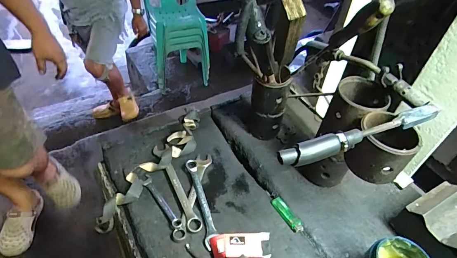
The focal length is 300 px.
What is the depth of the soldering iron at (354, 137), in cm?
43.0
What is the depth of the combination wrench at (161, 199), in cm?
60.3
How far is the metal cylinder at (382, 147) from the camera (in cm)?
47.2
